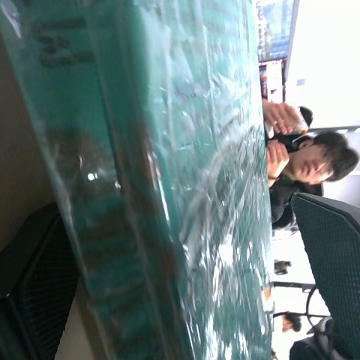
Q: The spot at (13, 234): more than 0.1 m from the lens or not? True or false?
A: False
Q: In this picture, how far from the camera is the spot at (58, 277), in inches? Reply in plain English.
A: The spot at (58, 277) is at a depth of 2.8 in.
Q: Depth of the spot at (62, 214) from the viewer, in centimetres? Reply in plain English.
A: The depth of the spot at (62, 214) is 5.9 cm.
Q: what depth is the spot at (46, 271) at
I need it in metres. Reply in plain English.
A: Relative to the camera, the spot at (46, 271) sits at a depth of 0.066 m.
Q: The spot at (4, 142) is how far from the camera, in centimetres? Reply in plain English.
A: From the lens, the spot at (4, 142) is about 7.5 cm away.
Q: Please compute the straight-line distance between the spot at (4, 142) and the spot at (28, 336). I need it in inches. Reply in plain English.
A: As the crow flies, the spot at (4, 142) to the spot at (28, 336) is 1.9 in.
